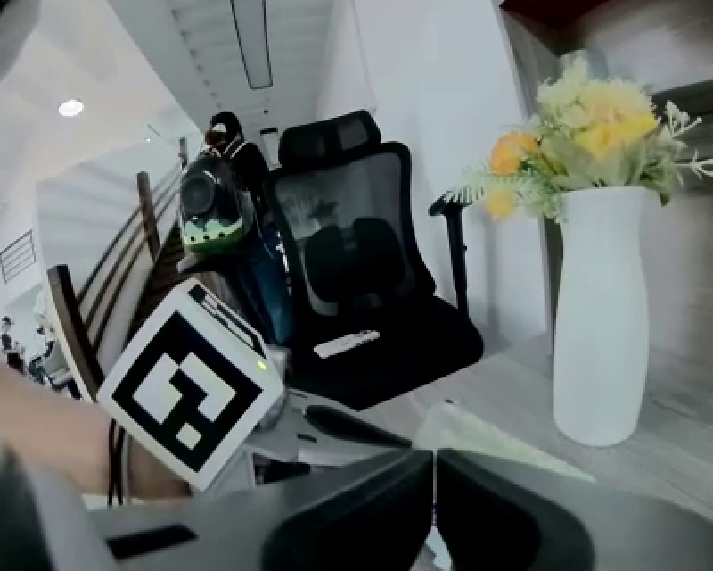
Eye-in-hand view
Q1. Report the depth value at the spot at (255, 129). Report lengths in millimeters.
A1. 3429mm

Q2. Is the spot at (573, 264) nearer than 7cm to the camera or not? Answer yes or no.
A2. no

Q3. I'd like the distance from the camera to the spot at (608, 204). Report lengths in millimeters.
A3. 133mm

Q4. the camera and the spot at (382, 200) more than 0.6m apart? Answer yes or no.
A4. yes

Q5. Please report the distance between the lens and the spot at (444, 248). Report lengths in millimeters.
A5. 883mm

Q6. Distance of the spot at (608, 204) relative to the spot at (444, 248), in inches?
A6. 30.1in

